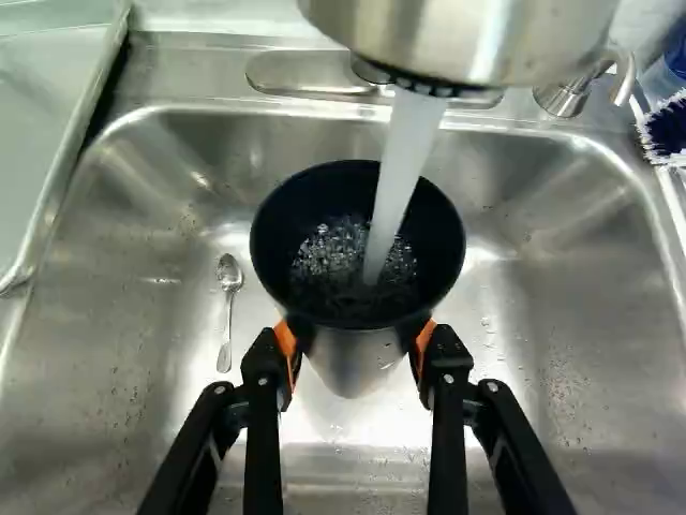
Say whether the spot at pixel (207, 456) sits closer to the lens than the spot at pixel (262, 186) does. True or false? true
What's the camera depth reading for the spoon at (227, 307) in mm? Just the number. 390
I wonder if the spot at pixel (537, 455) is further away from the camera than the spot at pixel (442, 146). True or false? false
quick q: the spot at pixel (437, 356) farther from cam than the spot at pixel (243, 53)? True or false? false
